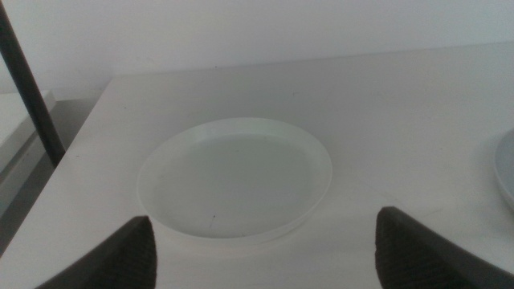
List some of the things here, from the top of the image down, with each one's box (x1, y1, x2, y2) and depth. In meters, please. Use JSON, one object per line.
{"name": "black metal pole", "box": [0, 0, 65, 166], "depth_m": 0.361}
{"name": "white round plate", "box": [137, 118, 332, 244], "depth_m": 0.361}

